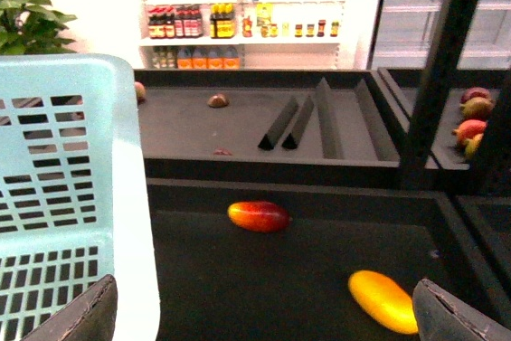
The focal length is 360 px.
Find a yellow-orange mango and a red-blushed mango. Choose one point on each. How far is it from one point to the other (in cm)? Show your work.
Yellow-orange mango: pixel (382, 300), depth ≈ 53.1 cm
Red-blushed mango: pixel (258, 215), depth ≈ 72.6 cm
Gap in the image plane ≈ 21.1 cm
Depth gap = 72.6 − 53.1 = 19.5 cm
Distance = √(gap in the image plane² + depth gap²) = √(21.1² + 19.5²) = 28.7 cm
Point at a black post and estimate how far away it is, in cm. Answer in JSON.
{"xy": [434, 79], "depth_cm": 63.9}
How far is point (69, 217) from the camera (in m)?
0.373
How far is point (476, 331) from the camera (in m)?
0.078
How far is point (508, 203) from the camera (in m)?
0.693
